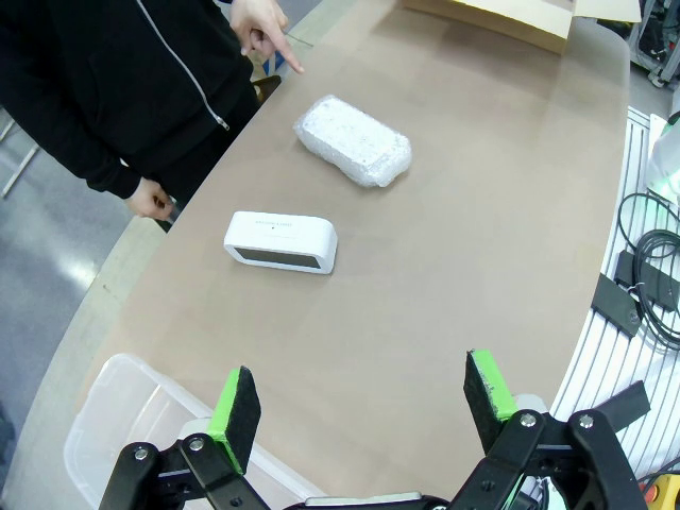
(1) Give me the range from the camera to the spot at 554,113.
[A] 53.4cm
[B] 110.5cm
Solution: [A] 53.4cm
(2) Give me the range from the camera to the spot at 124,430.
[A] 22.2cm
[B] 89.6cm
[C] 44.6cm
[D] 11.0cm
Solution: [C] 44.6cm
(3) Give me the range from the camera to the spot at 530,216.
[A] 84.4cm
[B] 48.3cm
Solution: [B] 48.3cm
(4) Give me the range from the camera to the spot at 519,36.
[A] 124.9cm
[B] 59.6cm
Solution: [B] 59.6cm
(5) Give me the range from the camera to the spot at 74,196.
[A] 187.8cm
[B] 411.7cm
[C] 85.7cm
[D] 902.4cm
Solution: [A] 187.8cm
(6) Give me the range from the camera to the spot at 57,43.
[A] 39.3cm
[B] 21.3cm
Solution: [A] 39.3cm
